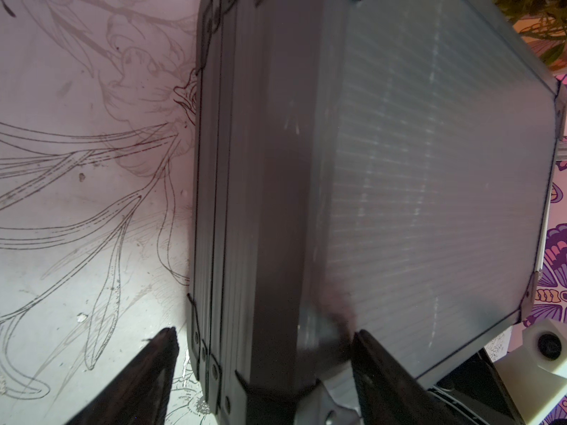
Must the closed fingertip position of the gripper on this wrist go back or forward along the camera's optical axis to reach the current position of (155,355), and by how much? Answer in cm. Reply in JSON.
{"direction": "back", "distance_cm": 1.8}

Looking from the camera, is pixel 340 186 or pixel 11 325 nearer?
pixel 340 186

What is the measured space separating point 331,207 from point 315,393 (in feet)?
0.205

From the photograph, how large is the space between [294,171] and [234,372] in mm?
71

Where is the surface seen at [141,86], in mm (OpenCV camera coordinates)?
(-80, -66, 126)

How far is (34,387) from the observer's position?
117 mm

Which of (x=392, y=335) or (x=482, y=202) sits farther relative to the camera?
(x=482, y=202)

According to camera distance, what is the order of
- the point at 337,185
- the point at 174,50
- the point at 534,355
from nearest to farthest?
the point at 337,185 → the point at 174,50 → the point at 534,355

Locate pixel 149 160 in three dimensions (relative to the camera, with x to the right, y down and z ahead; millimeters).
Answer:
(-78, -28, 133)

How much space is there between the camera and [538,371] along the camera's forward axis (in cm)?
24.2

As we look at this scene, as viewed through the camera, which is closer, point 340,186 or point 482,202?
point 340,186

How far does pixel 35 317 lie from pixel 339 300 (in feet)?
0.486

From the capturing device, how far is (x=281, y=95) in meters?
0.069

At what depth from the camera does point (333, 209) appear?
0.275ft

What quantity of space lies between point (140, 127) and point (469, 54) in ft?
0.556

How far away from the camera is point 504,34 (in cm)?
13.4

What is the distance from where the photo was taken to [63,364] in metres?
0.121

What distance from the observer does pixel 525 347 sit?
0.246 m

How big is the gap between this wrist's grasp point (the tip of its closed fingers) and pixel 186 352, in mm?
97

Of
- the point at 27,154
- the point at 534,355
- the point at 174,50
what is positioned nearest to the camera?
the point at 27,154

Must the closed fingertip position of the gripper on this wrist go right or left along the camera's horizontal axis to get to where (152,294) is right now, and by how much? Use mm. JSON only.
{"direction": "left", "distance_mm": 73}

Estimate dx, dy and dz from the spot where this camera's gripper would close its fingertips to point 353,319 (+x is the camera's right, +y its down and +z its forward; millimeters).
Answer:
(35, -10, 0)

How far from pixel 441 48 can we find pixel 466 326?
0.151 metres

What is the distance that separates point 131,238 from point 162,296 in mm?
40

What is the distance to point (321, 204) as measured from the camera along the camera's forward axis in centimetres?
8.1

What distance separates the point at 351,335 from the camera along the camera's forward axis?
97 mm

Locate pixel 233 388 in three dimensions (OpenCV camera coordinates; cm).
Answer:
(-1.9, 6.1, 8.8)
